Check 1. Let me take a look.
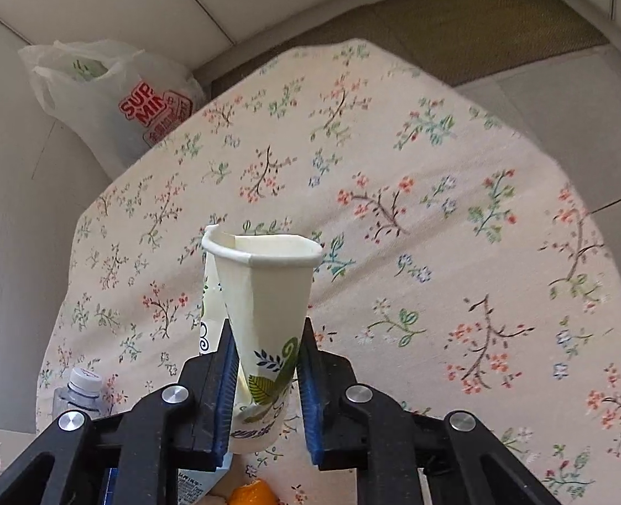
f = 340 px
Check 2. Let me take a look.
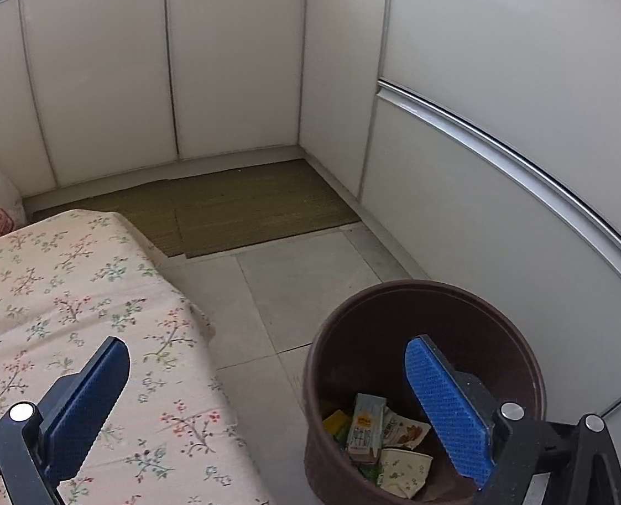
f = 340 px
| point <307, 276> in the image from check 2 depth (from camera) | 78 cm |
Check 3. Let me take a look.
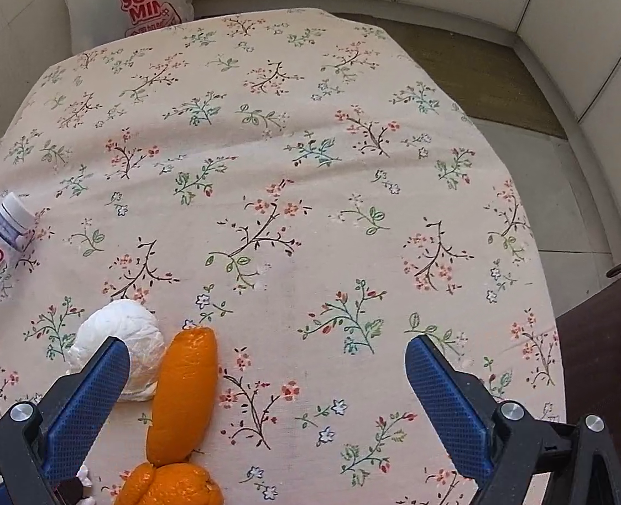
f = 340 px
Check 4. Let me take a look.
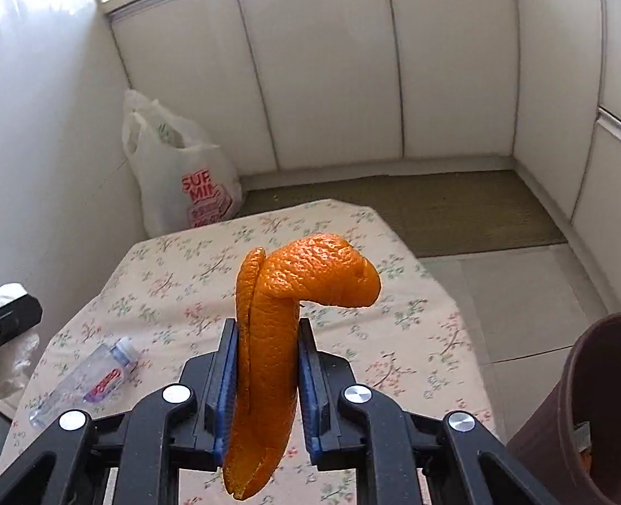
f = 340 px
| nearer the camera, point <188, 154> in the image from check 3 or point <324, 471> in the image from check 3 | point <324, 471> in the image from check 3 |
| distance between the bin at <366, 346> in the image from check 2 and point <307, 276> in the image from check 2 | 38 cm |
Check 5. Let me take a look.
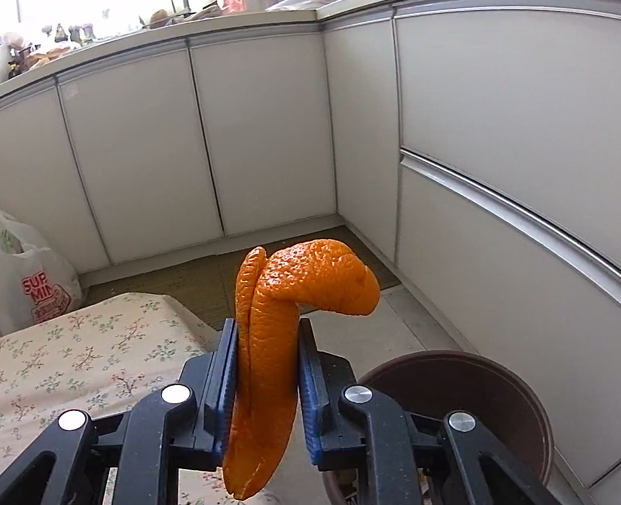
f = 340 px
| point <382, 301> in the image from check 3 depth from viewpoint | 21 cm |
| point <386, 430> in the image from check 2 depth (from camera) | 49 cm |
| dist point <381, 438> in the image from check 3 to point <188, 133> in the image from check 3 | 26 cm |
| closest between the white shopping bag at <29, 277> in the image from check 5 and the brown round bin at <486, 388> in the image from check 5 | the brown round bin |
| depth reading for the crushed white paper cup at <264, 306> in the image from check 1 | 8 cm |
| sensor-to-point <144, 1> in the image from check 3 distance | 51 cm |
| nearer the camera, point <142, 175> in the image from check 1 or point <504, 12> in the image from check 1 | point <142, 175> in the image from check 1 |
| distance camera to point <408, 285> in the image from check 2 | 38 cm |
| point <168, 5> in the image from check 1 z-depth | 58 cm |
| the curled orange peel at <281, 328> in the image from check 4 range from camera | 10 cm |
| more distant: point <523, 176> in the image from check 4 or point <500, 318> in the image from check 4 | point <523, 176> in the image from check 4 |
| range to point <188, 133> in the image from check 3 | 26 cm |
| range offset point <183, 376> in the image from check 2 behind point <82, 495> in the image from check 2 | 11 cm |
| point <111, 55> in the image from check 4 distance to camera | 75 cm |
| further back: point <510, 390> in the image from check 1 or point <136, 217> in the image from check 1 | point <136, 217> in the image from check 1 |
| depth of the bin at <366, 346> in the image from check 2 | 42 cm |
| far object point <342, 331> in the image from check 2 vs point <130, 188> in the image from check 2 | point <130, 188> in the image from check 2 |
